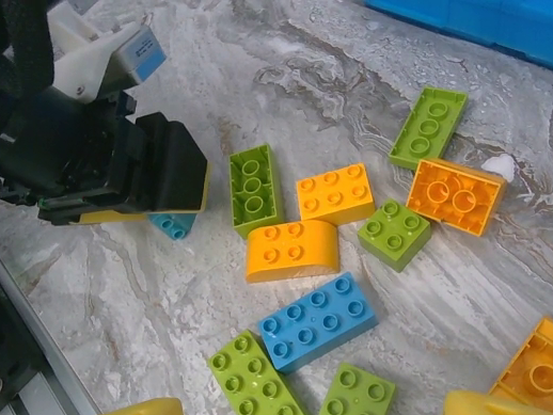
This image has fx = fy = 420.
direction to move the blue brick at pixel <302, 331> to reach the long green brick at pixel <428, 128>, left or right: right
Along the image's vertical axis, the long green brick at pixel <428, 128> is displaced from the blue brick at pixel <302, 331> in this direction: up.
